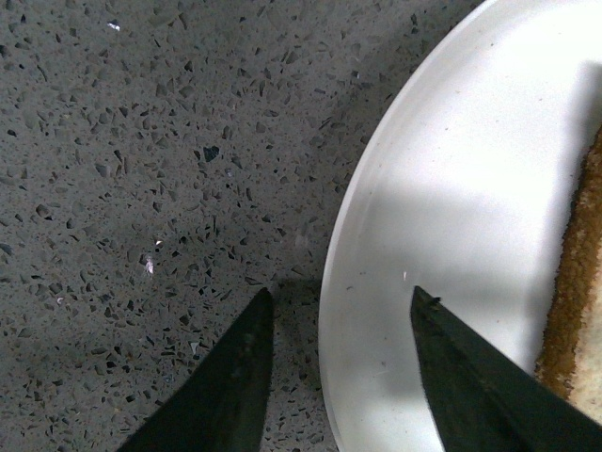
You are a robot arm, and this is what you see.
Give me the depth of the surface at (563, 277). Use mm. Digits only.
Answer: 108
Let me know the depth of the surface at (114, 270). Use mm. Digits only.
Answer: 91
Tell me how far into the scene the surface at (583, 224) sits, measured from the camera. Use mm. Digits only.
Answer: 104
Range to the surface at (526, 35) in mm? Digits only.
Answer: 98
